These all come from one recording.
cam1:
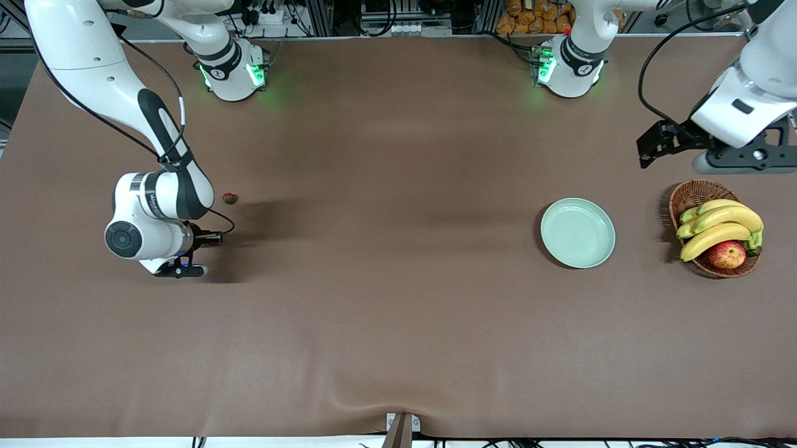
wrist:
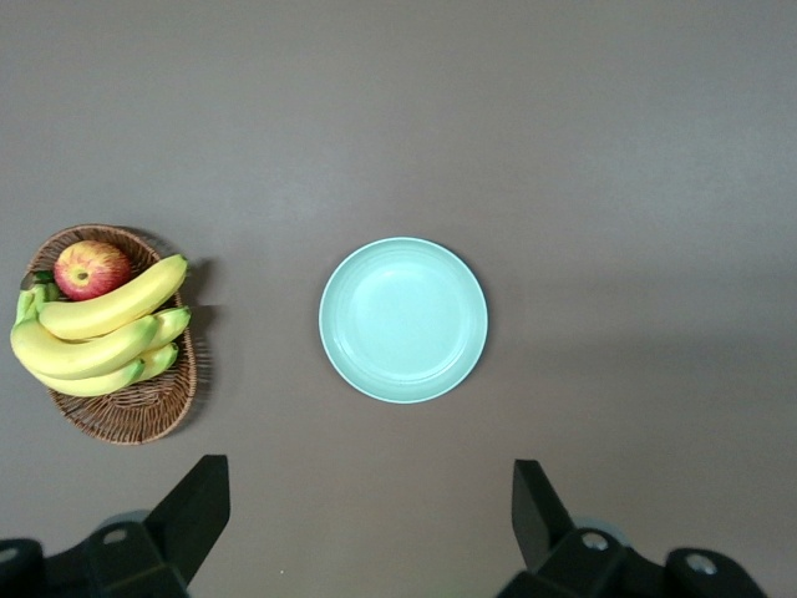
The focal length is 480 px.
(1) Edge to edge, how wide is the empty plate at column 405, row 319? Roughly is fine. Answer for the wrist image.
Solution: 20 cm
